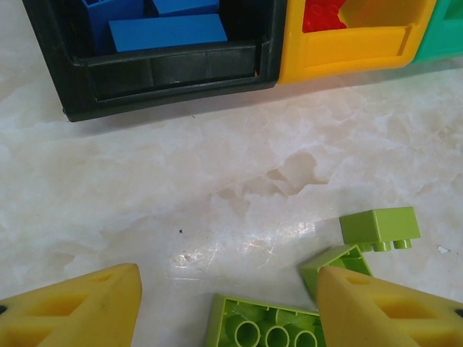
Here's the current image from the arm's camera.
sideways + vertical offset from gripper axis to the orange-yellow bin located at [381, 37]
You'd move 4.1in right and 2.8in up.
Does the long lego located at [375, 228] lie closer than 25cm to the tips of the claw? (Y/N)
Y
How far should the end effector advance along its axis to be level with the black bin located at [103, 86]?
Around 2.8in to go.
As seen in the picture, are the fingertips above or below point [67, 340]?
In the picture, the fingertips are above point [67, 340].
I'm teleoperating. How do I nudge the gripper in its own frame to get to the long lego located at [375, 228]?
Shift 3.3in right, 1.1in down and 2.6in forward.
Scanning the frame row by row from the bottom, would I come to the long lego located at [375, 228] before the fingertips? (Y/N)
N.
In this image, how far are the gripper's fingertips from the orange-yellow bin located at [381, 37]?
Distance is 7.7in.
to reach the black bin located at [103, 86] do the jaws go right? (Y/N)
N
